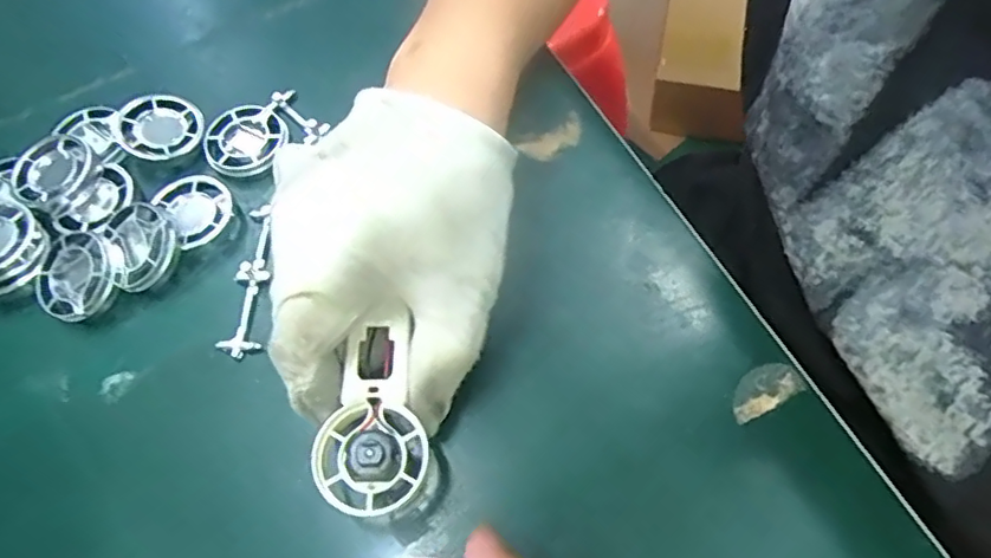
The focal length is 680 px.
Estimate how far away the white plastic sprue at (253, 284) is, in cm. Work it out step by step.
Edges: (269, 204), (230, 356)
True span: about 6.8 cm
Span in pixels = sqrt((269 - 230)^2 + (356 - 204)^2) = 157 px
Distance = focal length * true span / span in pixels = 680 * 6.8 / 157 = 29.5 cm
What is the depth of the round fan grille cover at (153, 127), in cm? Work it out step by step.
Edges: (112, 126), (204, 126)
True span: about 4.5 cm
Span in pixels = 204 - 112 = 92 px
Distance = focal length * true span / span in pixels = 680 * 4.5 / 92 = 33.3 cm
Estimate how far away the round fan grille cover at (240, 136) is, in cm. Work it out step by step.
Edges: (203, 138), (289, 138)
True span: about 4.1 cm
Span in pixels = 289 - 203 = 86 px
Distance = focal length * true span / span in pixels = 680 * 4.1 / 86 = 32.4 cm
